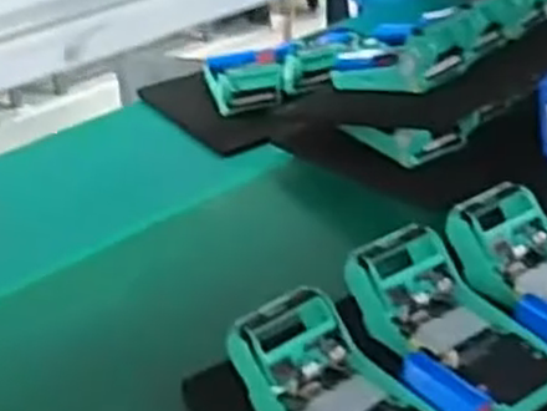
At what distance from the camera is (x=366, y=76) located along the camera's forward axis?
0.999m

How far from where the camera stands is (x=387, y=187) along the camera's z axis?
44.03 inches

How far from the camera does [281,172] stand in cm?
98.8

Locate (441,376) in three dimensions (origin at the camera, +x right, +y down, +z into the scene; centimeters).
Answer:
(11.4, 11.5, 62.2)

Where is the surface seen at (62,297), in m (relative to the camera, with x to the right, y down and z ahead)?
(-0.199, 0.086, 0.884)

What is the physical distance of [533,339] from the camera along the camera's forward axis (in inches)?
26.00

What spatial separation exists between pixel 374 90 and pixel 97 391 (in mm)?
425

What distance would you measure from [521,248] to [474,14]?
32.0 centimetres

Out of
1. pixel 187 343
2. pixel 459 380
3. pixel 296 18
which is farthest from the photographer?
pixel 296 18

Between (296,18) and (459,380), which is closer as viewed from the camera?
(459,380)

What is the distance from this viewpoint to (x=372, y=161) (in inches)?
43.54

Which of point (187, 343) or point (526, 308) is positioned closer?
point (526, 308)

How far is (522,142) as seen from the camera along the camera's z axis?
105.8 cm

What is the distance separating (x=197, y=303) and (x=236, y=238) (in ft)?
0.252

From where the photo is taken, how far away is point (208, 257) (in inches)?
36.81

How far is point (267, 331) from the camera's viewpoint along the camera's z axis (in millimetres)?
634

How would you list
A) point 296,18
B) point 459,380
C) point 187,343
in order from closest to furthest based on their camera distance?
1. point 459,380
2. point 187,343
3. point 296,18

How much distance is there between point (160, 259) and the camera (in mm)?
907

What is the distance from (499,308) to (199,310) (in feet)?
1.154

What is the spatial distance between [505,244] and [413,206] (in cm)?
37.6

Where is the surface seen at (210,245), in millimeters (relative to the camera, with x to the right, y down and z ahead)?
(-63, 40, 934)

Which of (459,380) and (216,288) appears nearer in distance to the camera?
(459,380)

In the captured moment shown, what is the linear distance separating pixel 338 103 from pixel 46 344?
426 mm
